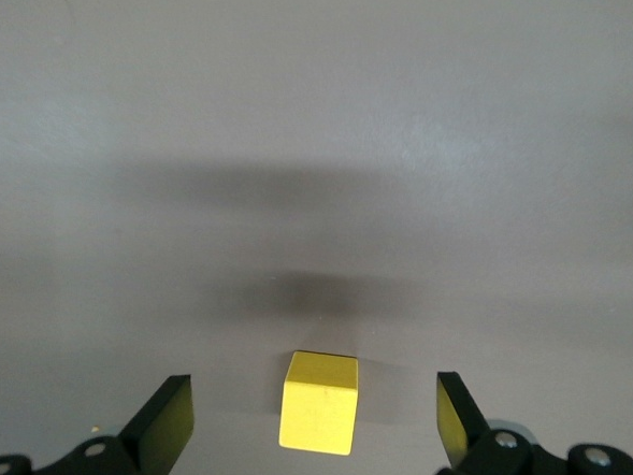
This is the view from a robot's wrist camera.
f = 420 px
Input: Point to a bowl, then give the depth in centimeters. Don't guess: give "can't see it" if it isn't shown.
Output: can't see it
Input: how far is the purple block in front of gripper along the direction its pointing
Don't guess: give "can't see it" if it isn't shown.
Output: can't see it
Input: How far must I push the gripper forward so the fingertips line up with the block? Don't guess: give "can't see it" if it isn't shown.
Output: 10.6 centimetres.
